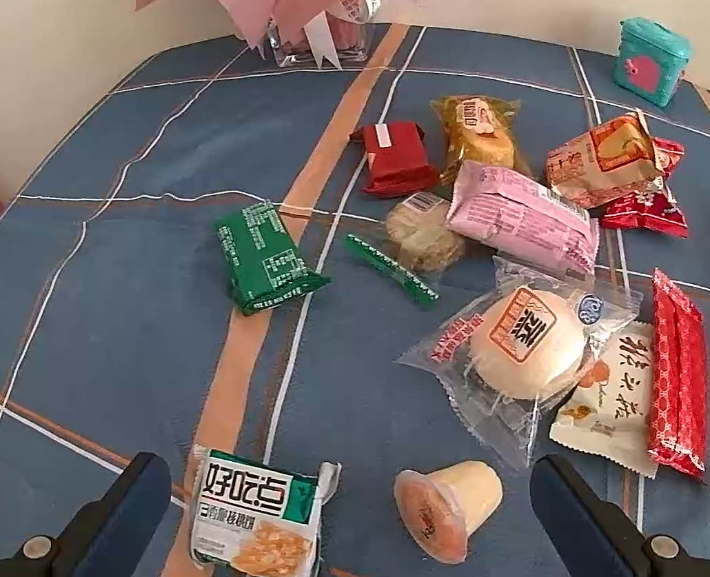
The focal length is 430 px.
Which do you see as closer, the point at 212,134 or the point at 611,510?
the point at 611,510

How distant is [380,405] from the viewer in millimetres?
207

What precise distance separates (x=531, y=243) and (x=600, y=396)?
3.60 inches

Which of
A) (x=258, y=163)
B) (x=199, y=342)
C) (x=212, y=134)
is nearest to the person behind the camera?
(x=199, y=342)

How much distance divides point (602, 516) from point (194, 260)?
0.272 meters

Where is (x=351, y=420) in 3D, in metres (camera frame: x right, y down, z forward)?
(-0.001, 0.065, 0.203)

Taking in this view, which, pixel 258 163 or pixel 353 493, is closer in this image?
pixel 353 493

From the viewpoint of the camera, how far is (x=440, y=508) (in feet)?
0.476

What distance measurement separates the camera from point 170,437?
0.676 ft

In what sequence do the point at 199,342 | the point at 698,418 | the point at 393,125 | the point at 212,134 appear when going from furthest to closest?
the point at 212,134 → the point at 393,125 → the point at 199,342 → the point at 698,418

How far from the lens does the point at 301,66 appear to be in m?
0.436

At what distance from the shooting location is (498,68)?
1.291ft

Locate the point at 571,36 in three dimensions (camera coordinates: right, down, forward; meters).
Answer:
(0.280, -0.338, 0.433)

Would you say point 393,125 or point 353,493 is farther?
point 393,125

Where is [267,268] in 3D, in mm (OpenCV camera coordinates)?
(-49, -12, 237)

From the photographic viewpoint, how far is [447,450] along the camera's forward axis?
0.621ft

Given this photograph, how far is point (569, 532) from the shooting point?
2.94 inches

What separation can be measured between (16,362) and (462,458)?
322mm

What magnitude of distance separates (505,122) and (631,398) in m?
0.221

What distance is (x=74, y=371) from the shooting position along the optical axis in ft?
0.777

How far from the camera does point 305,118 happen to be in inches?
14.28

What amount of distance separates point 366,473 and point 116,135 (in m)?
0.454

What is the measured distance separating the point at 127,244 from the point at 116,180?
0.107 metres
